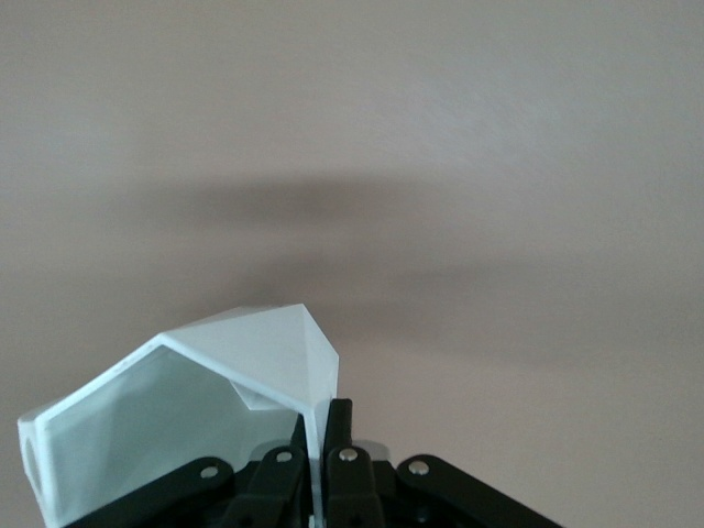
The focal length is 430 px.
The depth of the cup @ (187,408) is 17.8 centimetres.
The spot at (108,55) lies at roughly 28.2 centimetres from the camera.
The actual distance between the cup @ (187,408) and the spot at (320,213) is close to 15.8 centimetres.
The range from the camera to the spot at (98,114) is 29.2 centimetres.
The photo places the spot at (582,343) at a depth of 29.8 centimetres.
